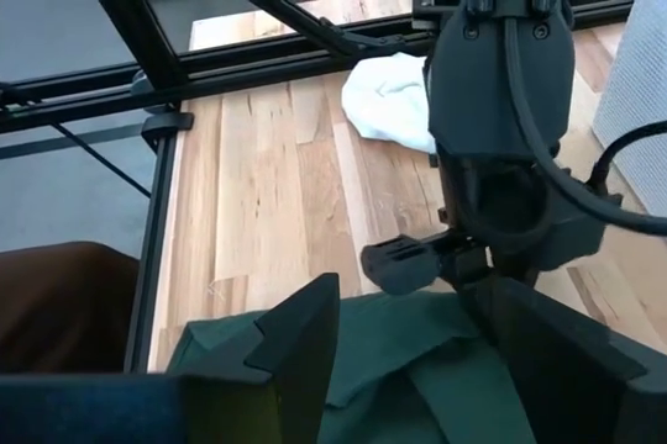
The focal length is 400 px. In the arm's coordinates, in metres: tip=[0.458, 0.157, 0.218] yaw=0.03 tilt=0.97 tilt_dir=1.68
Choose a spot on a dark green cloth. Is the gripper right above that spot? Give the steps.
Dark green cloth: at (423, 387)
Spot straight below the gripper: (431, 418)
Offset right in the picture ≈ -0.005 m
Offset up in the picture ≈ 0.020 m
Picture right, in the arm's axes = (cos(yaw), sin(yaw)) = (cos(0.03), sin(0.03)) = (1.000, 0.030)
Picture up, in the arm's axes = (-sin(yaw), cos(yaw)) = (-0.030, 1.000)
Move = offset right * picture right + offset up * picture up = -0.005 * (1.000, 0.030) + 0.020 * (-0.030, 1.000) = (-0.006, 0.020) m
Goal = tip + move = (0.458, 0.157) + (-0.006, 0.020) = (0.452, 0.177) m
Length of the move = sqrt((-0.006)^2 + 0.020^2) = 0.021 m
Lined up (within 0.02 m)? 0.021 >= 0.02, so no
